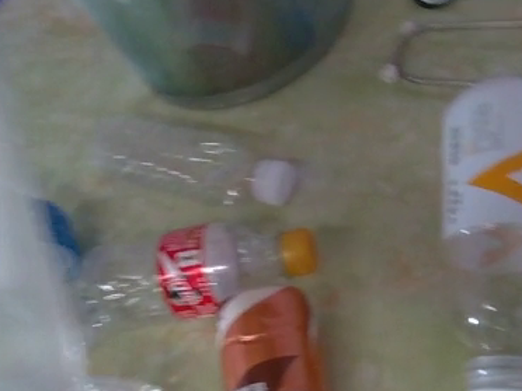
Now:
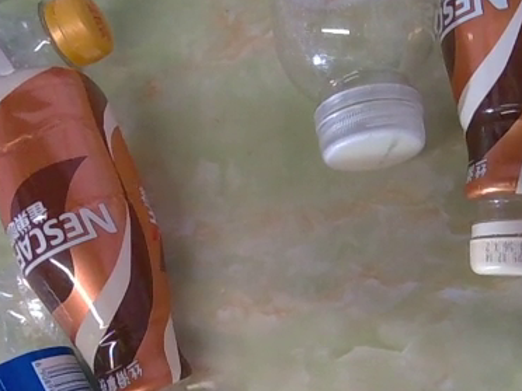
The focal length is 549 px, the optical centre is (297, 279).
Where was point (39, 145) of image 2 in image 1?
[270, 342]
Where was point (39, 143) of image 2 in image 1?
[270, 341]
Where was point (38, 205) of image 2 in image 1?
[262, 384]
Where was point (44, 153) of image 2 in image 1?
[272, 348]
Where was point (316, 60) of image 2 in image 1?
[472, 320]
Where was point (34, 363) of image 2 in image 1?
out of view
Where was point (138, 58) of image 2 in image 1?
[328, 271]
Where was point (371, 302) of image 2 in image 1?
out of view
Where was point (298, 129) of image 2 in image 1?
[443, 356]
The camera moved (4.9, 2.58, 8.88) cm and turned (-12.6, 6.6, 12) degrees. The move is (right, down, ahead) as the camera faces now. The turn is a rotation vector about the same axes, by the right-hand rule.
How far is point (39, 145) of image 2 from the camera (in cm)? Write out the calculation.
Same point in image 1: (270, 342)
Lens distortion: small
Corrected for the turn = (270, 342) rotated by (12.6, -6.6, -12) degrees = (207, 233)
Parallax in x = 207 − 39 = 168 px
Pixels from centre = 207 − 297 = -90 px
Depth = (focal length × move right − pixels from centre × move ahead) ÷ parallax = (549 × 4.9 − (-90) × 8.88) ÷ 168 = (2690.1 − (-799.2)) ÷ 168 = 3489.3 ÷ 168 = 20.8 cm
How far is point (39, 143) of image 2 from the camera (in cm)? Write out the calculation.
Same point in image 1: (270, 341)
Lens distortion: small
Corrected for the turn = (270, 341) rotated by (12.6, -6.6, -12) degrees = (207, 232)
Parallax in x = 207 − 39 = 168 px
Pixels from centre = 207 − 297 = -90 px
Depth = (focal length × move right − pixels from centre × move ahead) ÷ parallax = (549 × 4.9 − (-90) × 8.88) ÷ 168 = (2690.1 − (-799.2)) ÷ 168 = 3489.3 ÷ 168 = 20.8 cm
